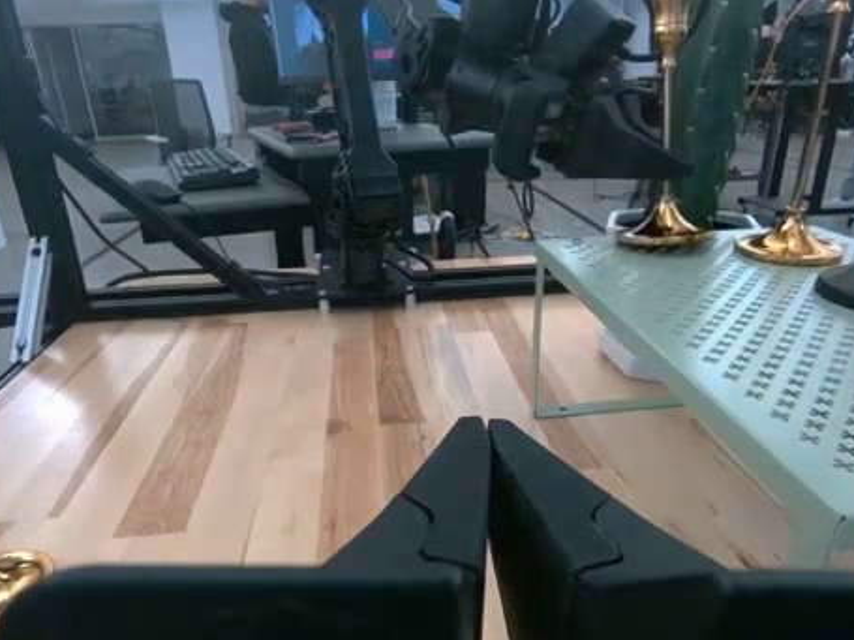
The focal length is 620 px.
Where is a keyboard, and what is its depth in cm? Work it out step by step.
Location: (205, 167)
Edges: (172, 172), (252, 164)
Size in pixels = √((252 - 172)² + (172 - 164)²) = 80 px
Real size ≈ 15.7 cm
Distance from the camera = focal length × real size / size in pixels = 620 × 15.7 / 80 = 121.7 cm
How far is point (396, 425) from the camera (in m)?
0.51
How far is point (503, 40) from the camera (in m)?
0.45
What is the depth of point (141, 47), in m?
4.06
